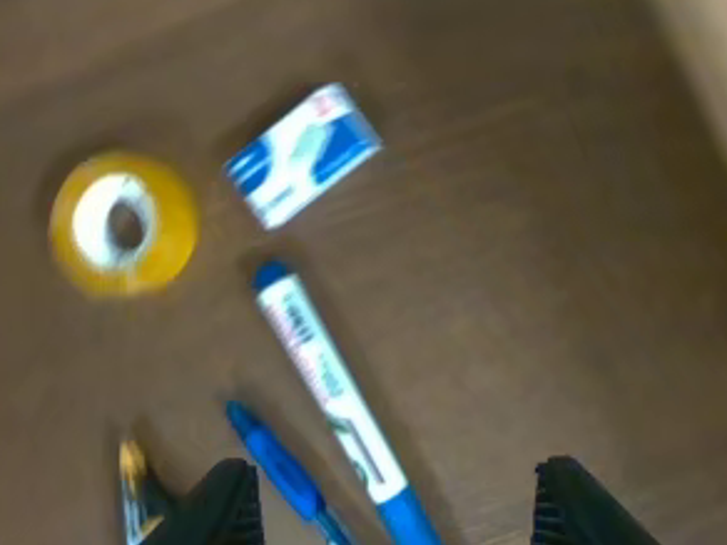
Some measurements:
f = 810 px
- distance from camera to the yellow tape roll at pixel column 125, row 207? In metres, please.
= 0.340
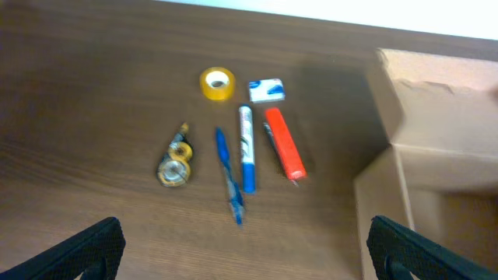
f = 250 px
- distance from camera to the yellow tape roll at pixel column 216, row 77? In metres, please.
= 0.411
